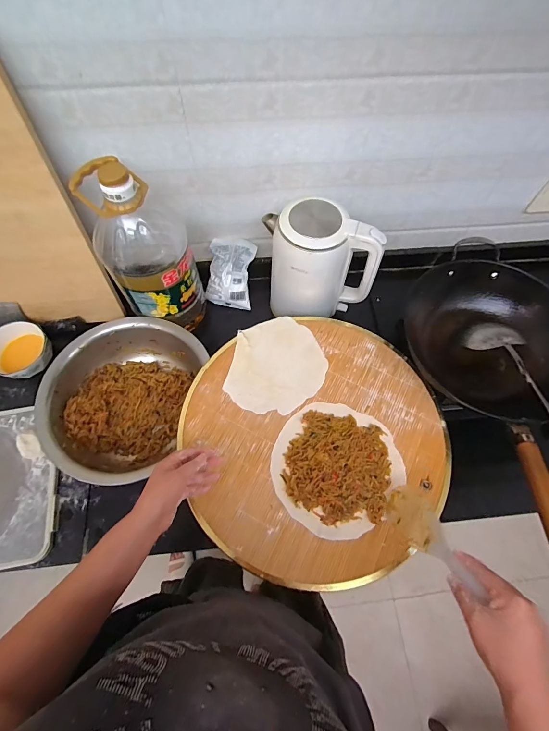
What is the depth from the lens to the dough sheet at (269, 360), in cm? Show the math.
Edge pixels: (229, 368), (328, 367)
Actual size across the line of sight: about 18.5 cm
Apparent size = sqrt((328 - 229)^2 + (368 - 367)^2) = 99 px
Focal length: about 340 px
Distance from the camera = focal length * actual size / apparent size = 340 * 18.5 / 99 = 63.5 cm
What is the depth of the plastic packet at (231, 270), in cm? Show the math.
Edge pixels: (234, 238), (227, 306)
Actual size across the line of sight: about 16.0 cm
Apparent size = sqrt((234 - 227)^2 + (306 - 238)^2) = 68 px
Distance from the camera = focal length * actual size / apparent size = 340 * 16.0 / 68 = 80.0 cm
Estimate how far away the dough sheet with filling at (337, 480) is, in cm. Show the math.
Edge pixels: (339, 404), (340, 541)
Actual size across the line of sight: about 22.5 cm
Apparent size = sqrt((340 - 339)^2 + (541 - 404)^2) = 137 px
Distance from the camera = focal length * actual size / apparent size = 340 * 22.5 / 137 = 55.8 cm
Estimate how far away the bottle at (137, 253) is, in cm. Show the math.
Edge pixels: (85, 163), (195, 328)
Actual size across the line of sight: about 37.2 cm
Apparent size = sqrt((195 - 85)^2 + (328 - 163)^2) = 198 px
Distance from the camera = focal length * actual size / apparent size = 340 * 37.2 / 198 = 63.9 cm
